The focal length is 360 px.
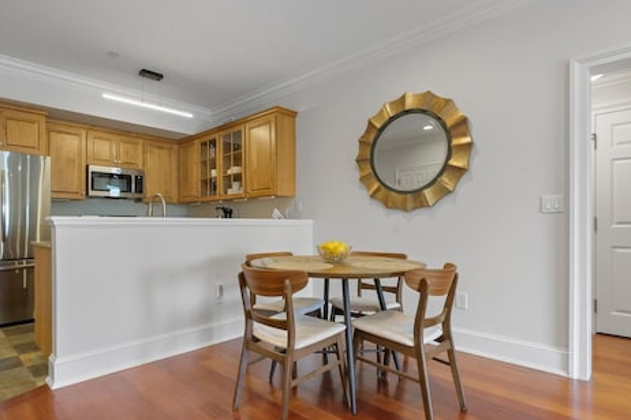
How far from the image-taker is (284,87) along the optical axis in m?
4.19

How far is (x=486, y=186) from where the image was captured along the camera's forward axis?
2873mm

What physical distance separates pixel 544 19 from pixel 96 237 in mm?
3309

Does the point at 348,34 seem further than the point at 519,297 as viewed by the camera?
Yes

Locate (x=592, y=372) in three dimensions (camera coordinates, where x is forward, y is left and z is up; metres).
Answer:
(2.61, -1.80, -1.09)

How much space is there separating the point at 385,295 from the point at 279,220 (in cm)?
120

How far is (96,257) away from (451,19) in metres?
3.13

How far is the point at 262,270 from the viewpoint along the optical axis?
1712mm

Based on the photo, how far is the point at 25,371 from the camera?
85.5 inches

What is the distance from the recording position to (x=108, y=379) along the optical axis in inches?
83.0

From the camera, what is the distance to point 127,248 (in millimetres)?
2363

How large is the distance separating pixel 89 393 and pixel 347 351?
1515mm

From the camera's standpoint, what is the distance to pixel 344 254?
2.26 metres

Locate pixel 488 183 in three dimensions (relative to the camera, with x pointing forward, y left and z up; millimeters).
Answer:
(2869, -1239, 186)

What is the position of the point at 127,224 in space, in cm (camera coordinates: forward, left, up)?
(236, 131, -10)

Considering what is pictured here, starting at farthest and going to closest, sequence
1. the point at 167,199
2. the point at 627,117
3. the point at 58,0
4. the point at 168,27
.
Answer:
the point at 167,199
the point at 627,117
the point at 168,27
the point at 58,0

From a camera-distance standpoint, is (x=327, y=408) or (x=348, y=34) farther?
(x=348, y=34)

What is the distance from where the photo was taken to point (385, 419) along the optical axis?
6.04 ft

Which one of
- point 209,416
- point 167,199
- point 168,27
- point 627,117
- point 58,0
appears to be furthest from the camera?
point 167,199

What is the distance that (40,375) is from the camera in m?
2.12

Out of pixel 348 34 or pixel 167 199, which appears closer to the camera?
pixel 348 34

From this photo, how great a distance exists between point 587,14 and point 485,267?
1730 millimetres

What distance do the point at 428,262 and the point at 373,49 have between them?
1941 millimetres
